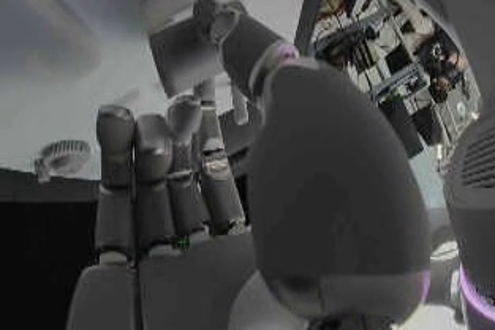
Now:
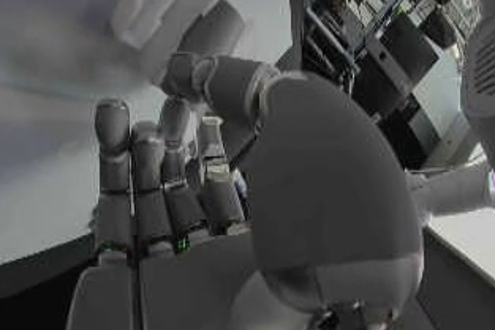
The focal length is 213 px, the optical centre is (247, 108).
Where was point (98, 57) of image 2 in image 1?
out of view
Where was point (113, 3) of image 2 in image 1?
out of view
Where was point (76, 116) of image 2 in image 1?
[70, 33]
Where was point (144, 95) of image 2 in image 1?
[140, 50]
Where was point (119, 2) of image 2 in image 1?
out of view
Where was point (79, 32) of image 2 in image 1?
out of view
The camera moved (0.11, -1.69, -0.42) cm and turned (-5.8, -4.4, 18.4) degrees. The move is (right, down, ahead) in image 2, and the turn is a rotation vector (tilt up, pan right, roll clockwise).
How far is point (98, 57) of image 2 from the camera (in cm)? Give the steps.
Same point in image 1: out of view, so can't triangulate
Depth by eye ~ 10.5 cm
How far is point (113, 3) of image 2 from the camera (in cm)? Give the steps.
Same point in image 1: out of view, so can't triangulate
Depth by eye ~ 9.2 cm
